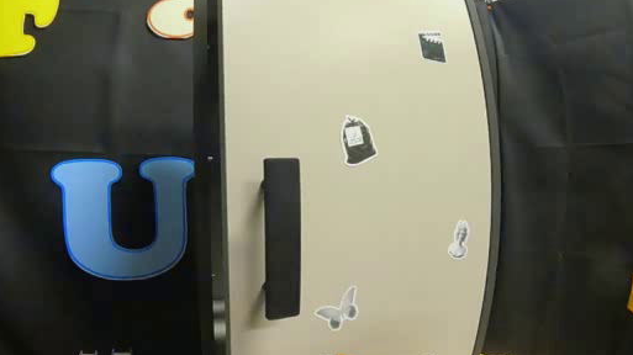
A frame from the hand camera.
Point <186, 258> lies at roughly 0.787 m from the camera.
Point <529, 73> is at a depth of 1.055 m.
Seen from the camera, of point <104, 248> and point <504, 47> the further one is point <504, 47>.
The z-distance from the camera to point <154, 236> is 0.766 m.
